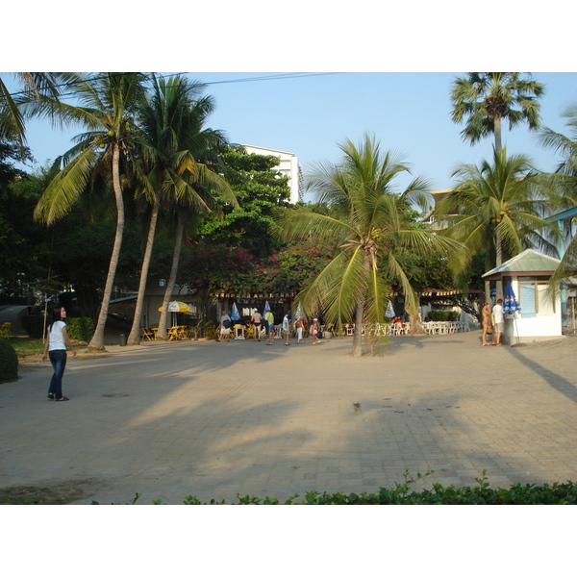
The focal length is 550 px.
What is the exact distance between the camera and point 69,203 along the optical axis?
2094cm

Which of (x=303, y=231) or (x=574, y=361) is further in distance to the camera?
(x=303, y=231)

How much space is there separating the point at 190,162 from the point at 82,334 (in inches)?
367

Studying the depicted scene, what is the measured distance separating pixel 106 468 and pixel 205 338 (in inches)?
989

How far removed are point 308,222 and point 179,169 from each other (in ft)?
35.4

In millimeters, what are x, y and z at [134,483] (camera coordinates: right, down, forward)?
(-1590, 2006, 5711)

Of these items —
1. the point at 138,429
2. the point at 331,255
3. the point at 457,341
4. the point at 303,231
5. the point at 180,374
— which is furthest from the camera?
the point at 331,255

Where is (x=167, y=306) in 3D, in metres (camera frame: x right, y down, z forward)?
(-6.39, 0.94, 29.36)

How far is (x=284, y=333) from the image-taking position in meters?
26.5

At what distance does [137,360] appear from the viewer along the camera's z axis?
18.7 m

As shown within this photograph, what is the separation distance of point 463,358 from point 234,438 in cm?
1120

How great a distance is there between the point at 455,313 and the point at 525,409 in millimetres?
36398

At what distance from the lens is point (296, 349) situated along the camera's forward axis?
22.9 metres

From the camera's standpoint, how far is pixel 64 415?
9117 millimetres

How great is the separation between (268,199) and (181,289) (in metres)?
12.5

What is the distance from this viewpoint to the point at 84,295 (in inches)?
1345

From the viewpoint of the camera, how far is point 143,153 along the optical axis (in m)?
23.2

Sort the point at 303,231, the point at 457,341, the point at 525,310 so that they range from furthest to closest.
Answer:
the point at 457,341 → the point at 525,310 → the point at 303,231

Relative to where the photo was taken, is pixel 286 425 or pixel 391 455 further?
pixel 286 425

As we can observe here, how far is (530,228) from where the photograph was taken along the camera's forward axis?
982 inches

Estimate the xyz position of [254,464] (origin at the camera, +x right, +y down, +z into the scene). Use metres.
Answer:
(-0.39, 2.01, 6.36)

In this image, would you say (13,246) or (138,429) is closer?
(138,429)

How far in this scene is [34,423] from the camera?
852 cm
